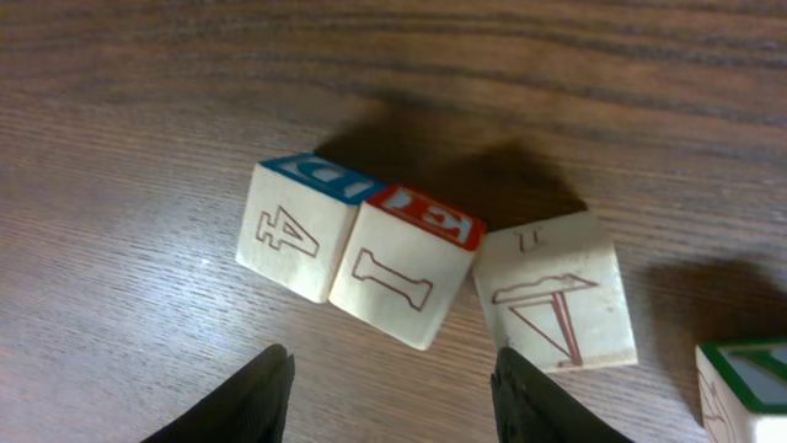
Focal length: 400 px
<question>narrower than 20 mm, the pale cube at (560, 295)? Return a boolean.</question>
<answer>false</answer>
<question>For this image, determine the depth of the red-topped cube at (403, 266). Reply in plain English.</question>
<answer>The red-topped cube at (403, 266) is at a depth of 98 mm.</answer>
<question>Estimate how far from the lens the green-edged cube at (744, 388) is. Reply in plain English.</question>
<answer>From the viewpoint of this photo, the green-edged cube at (744, 388) is 91 mm away.</answer>
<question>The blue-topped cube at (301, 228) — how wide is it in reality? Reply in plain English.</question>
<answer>The blue-topped cube at (301, 228) is roughly 30 mm across.</answer>
